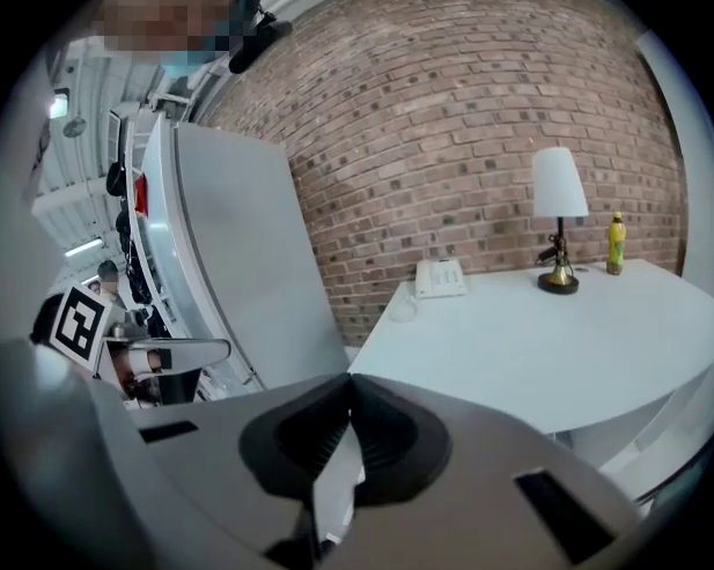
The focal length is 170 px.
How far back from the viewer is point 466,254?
620 mm

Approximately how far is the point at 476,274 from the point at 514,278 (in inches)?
5.86

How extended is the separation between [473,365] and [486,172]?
64.9 cm

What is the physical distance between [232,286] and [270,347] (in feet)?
0.799

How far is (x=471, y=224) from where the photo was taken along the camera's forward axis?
22.65 inches

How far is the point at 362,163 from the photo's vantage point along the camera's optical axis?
0.639m

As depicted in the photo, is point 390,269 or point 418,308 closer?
point 418,308

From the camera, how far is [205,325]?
1.213ft

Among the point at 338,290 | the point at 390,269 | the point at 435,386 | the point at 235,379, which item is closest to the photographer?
the point at 435,386

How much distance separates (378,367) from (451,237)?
0.558m

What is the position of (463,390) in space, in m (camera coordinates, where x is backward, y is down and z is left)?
(-0.230, 0.168, -0.171)

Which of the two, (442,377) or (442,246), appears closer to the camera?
(442,377)

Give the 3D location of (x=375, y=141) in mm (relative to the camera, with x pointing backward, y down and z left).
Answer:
(-587, -577, -76)

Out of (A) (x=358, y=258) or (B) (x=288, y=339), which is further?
(A) (x=358, y=258)

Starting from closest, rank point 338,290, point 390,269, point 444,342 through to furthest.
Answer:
1. point 444,342
2. point 390,269
3. point 338,290

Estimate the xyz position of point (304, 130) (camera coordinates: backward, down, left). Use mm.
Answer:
(-659, -747, 246)

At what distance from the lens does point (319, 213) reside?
79.5 centimetres

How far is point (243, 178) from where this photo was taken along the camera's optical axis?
487 millimetres

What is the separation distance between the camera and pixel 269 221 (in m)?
0.589

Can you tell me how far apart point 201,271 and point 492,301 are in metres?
0.809

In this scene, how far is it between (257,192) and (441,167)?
681 millimetres

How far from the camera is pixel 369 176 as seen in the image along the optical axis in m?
0.650

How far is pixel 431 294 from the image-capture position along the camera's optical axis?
0.525 m
